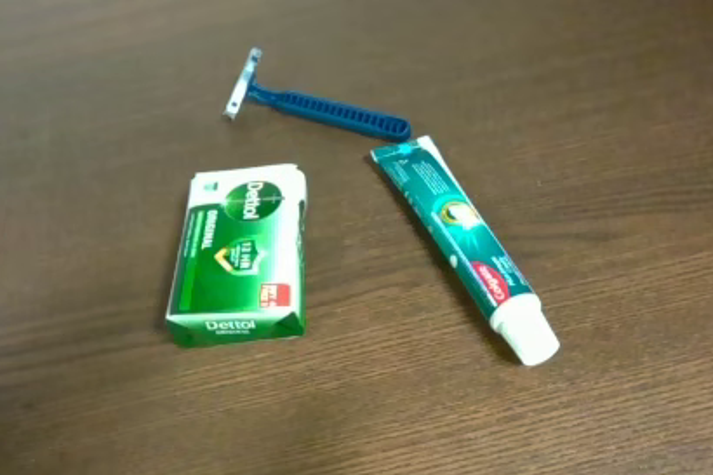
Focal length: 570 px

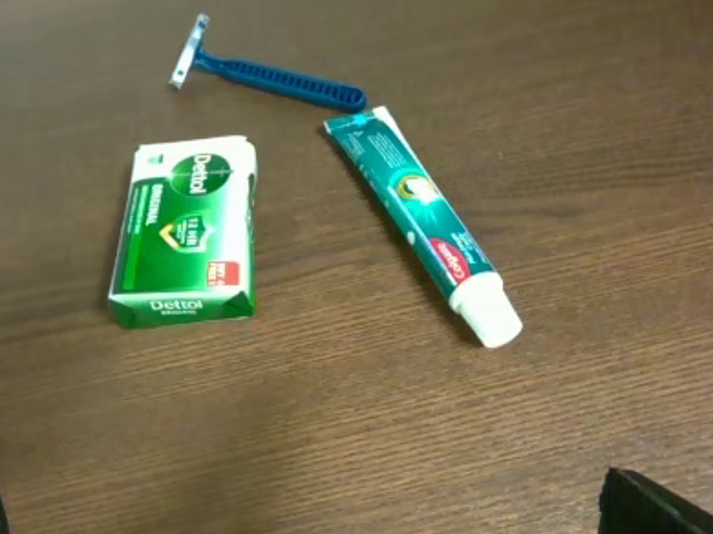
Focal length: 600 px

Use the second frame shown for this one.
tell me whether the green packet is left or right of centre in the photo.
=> left
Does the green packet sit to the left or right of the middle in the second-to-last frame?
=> left
